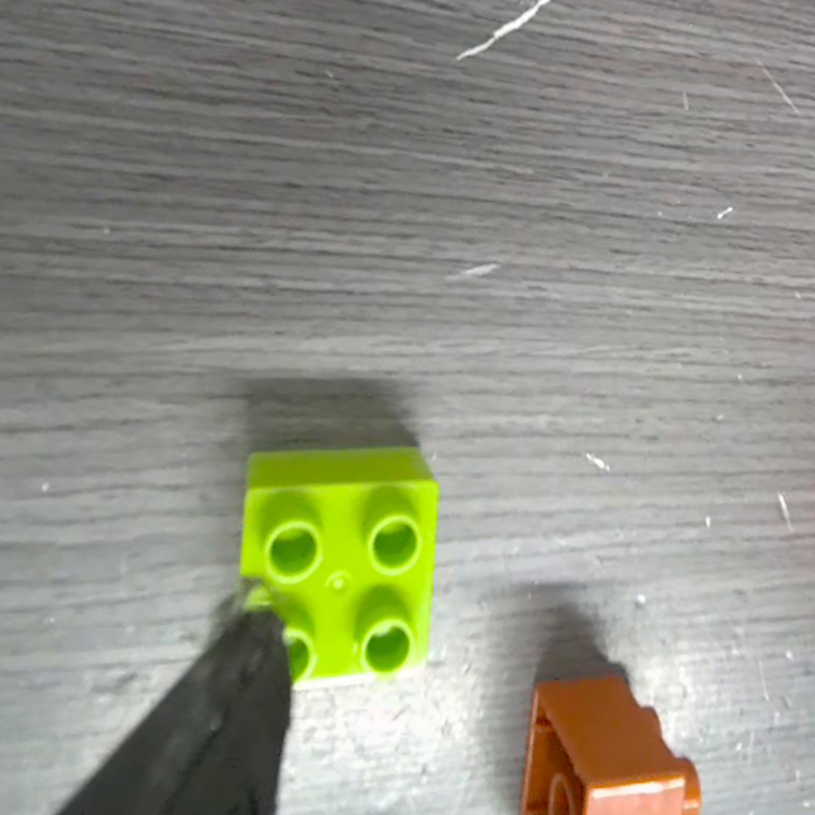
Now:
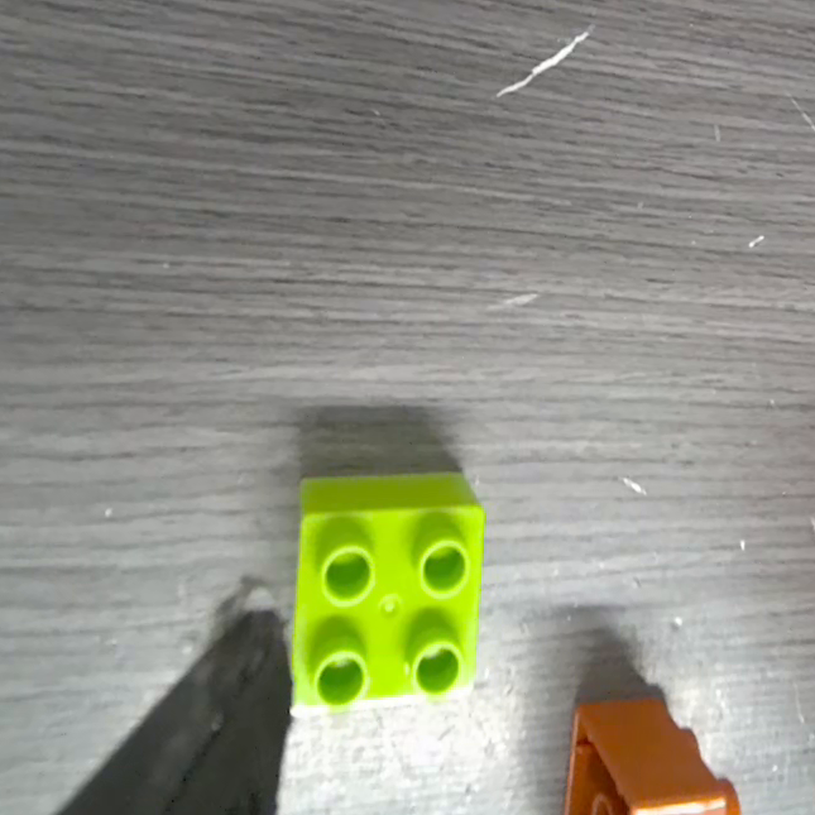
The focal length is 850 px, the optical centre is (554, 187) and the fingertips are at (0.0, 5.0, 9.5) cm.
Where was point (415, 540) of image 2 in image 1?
[364, 515]
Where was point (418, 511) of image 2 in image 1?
[369, 486]
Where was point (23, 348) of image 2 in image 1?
out of view
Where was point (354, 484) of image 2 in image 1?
[303, 458]
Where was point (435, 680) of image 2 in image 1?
[385, 658]
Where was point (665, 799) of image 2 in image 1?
[623, 778]
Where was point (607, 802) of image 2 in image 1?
[564, 782]
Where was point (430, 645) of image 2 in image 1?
[380, 622]
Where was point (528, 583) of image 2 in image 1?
[487, 560]
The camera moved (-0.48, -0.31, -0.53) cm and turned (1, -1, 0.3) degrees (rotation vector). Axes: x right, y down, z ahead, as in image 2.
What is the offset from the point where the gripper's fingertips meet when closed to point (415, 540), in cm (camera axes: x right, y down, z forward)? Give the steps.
Match in image 1: (364, 515)
Lens distortion: small
Without the rotation = (364, 515) rotated by (-1, 1, -0.3) degrees = (380, 532)
Shift in x = 380 - 415 = -35 px
Pixels from centre = 380 - 554 = -174 px
Depth = (focal length · move right - pixels from centre · move ahead) / shift = (850 · (-0.48) - (-174) · (-0.53)) / (-35) = (-408 - 92.22) / (-35) = -500.22 / (-35) = 14.3 cm
Right of the camera ≈ -2.4 cm
Down from the camera ≈ 5.6 cm
Offset = (right, down, depth) - fingertips = (-2.4, 5.6, 14.3) - (0.0, 5.0, 9.5) = (-2.4, 0.6, 4.8) cm
Is that point where the fingertips would close? no
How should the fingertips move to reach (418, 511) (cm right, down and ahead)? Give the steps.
Match in image 1: (369, 486)
Lens distortion: small
Without the rotation = (369, 486) rotated by (-1, 1, -0.3) degrees = (385, 503)
Shift in x = 385 - 418 = -33 px
Pixels from centre = 385 - 554 = -169 px
Depth = (focal length · move right - pixels from centre · move ahead) / shift = (850 · (-0.48) - (-169) · (-0.53)) / (-33) = (-408 - 89.57) / (-33) = -497.57 / (-33) = 15.1 cm
Right of the camera ≈ -2.4 cm
Down from the camera ≈ 5.4 cm
Offset = (right, down, depth) - fingertips = (-2.4, 5.4, 15.1) - (0.0, 5.0, 9.5) = (-2.4, 0.4, 5.6) cm
Is that point where the fingertips would close? no
